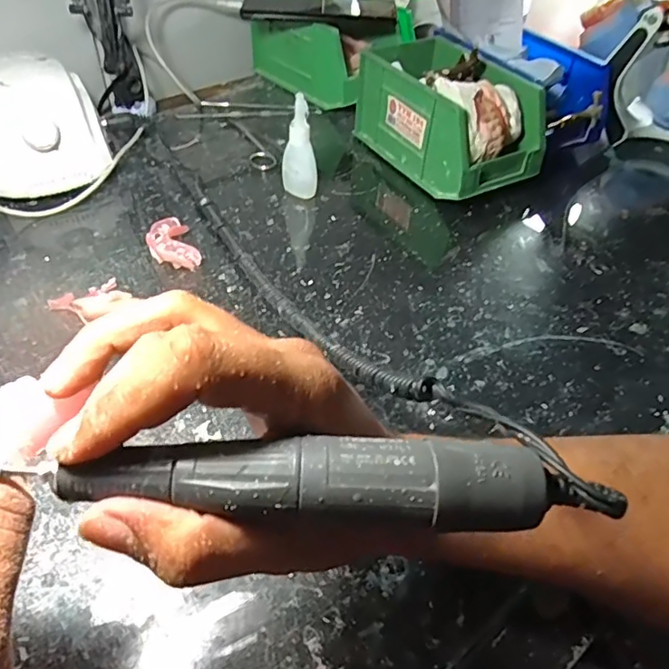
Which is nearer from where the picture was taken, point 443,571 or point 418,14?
point 443,571

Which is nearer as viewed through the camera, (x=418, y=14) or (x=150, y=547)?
(x=150, y=547)

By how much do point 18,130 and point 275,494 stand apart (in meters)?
0.426

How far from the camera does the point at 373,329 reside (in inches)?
15.19

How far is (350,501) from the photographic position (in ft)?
0.516

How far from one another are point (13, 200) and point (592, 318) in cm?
47.3

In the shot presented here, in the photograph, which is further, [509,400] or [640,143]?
[640,143]

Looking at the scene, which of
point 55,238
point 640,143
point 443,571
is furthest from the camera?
point 640,143

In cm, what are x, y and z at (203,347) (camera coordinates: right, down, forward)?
(-3.6, 0.4, 15.0)

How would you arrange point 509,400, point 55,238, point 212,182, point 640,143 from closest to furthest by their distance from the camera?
point 509,400 → point 55,238 → point 212,182 → point 640,143

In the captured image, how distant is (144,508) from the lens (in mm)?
156

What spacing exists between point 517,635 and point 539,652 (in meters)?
0.011

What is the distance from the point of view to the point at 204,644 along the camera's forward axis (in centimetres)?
24.3

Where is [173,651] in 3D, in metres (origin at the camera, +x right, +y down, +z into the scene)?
(-0.070, 0.139, 0.241)

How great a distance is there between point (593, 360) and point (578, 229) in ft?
0.499

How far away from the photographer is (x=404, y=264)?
43.8 centimetres

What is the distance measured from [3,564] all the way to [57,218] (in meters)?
0.370

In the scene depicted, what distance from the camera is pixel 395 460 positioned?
0.531 feet

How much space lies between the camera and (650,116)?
0.591 meters

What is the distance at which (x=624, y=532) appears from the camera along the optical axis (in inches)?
8.76

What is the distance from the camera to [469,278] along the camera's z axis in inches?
17.00

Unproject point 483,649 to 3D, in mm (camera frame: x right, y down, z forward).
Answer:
(67, 142, 249)

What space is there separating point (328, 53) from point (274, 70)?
10.8 centimetres
